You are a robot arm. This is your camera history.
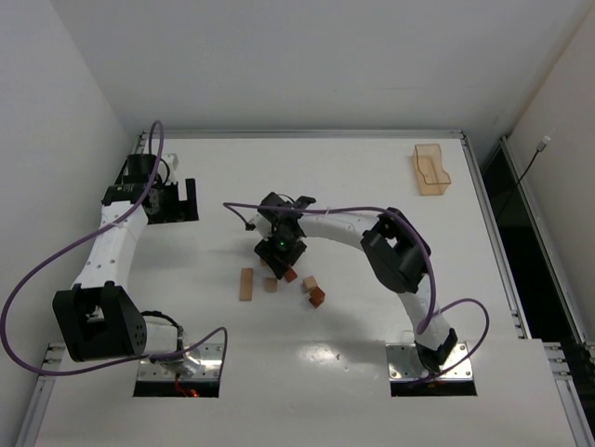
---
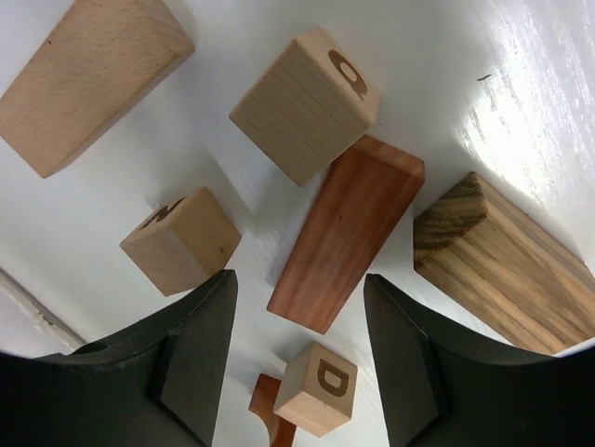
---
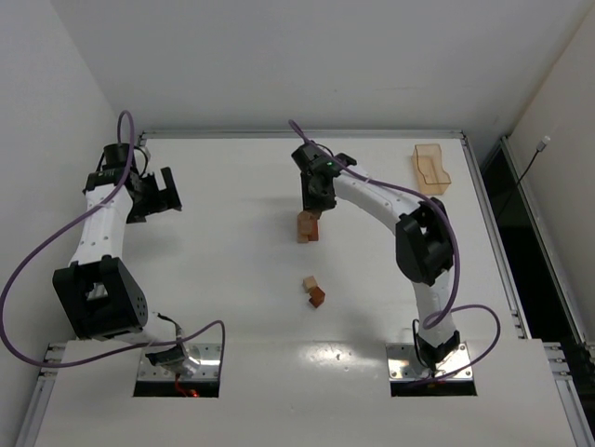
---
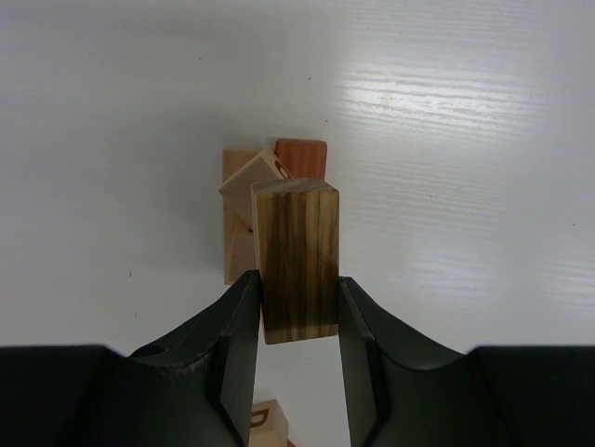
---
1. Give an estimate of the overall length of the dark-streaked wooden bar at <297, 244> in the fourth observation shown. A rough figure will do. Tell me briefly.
It comes to about 0.06 m.
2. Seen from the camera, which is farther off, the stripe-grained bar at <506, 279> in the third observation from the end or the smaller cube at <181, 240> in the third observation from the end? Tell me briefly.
the smaller cube
